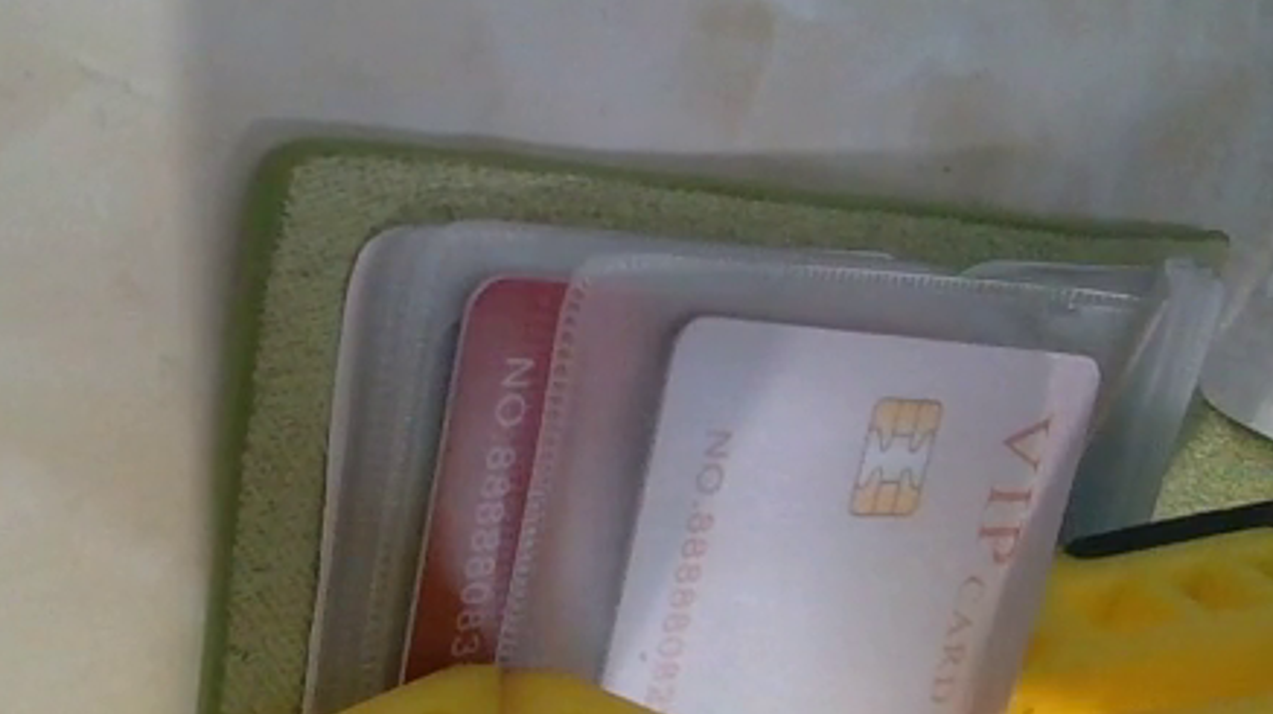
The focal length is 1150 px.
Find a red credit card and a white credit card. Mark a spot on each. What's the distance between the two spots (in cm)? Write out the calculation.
Red credit card: at (499, 374), depth ~ 8.6 cm
White credit card: at (854, 491), depth ~ 10.6 cm
Gap in the image plane ~ 3.5 cm
Depth gap = 10.6 - 8.6 = 2.0 cm
Total distance = sqrt(gap in the image plane**2 + depth gap**2) = sqrt(3.5**2 + 2.0**2) = 4.0 cm
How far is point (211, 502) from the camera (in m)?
0.082
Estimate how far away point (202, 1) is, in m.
0.072
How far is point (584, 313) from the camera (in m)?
0.088
